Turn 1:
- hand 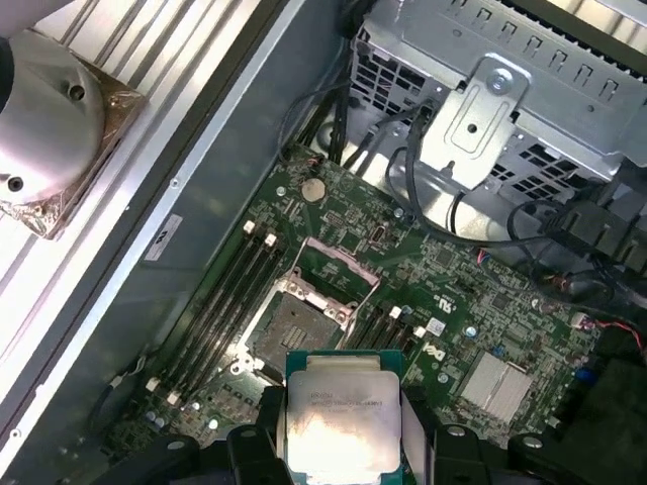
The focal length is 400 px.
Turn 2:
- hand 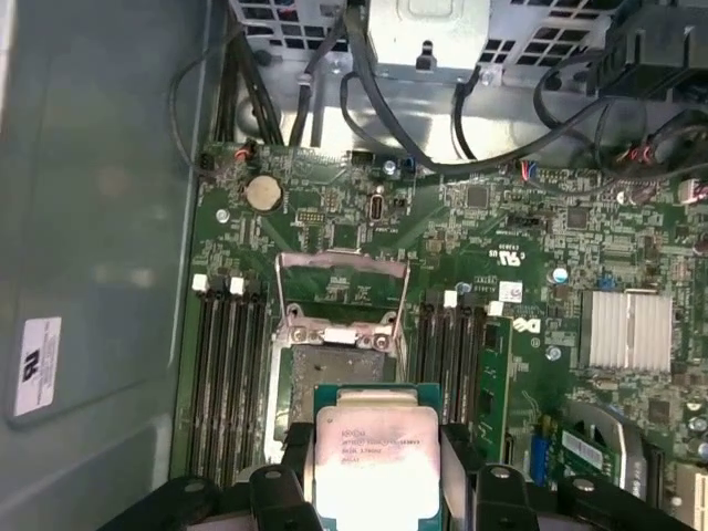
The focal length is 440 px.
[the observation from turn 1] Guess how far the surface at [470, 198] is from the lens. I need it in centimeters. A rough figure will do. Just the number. 35
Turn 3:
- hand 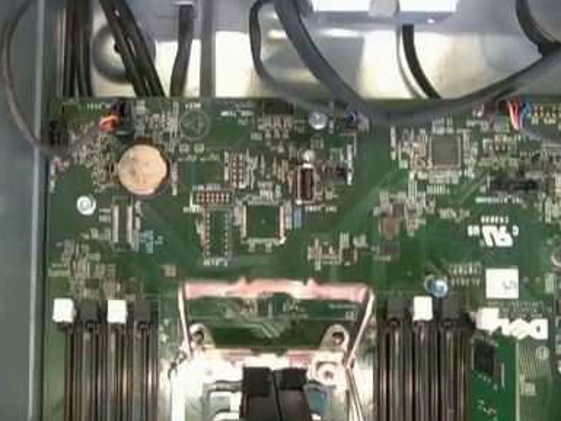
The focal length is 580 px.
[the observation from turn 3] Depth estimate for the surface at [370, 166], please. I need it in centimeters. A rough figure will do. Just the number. 24
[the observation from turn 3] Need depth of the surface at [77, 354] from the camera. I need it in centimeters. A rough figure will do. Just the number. 23
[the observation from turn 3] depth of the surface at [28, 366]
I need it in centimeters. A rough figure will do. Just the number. 22
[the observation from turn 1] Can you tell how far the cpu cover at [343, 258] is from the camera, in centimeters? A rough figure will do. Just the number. 33
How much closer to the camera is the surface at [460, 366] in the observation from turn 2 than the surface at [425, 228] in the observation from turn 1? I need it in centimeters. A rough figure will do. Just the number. 8
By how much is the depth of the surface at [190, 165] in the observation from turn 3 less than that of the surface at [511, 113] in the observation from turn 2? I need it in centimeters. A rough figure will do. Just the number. 4
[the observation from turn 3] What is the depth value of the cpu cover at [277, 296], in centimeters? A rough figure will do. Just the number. 24
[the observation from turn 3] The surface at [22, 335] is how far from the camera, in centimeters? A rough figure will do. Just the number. 22
